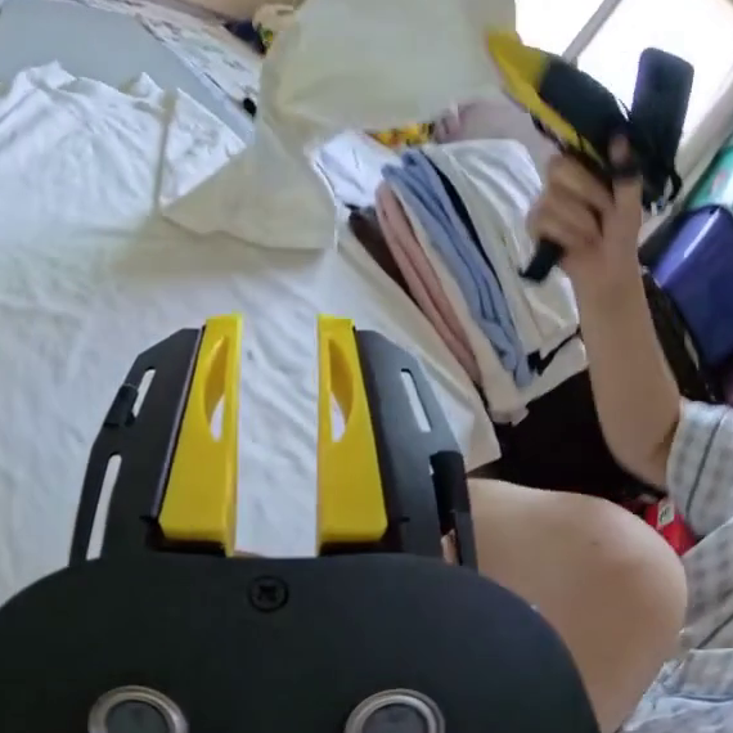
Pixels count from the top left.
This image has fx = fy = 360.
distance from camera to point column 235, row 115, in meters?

0.545

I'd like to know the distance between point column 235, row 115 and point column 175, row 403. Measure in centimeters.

69.9

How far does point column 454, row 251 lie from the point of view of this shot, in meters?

0.505

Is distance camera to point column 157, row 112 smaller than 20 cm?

no

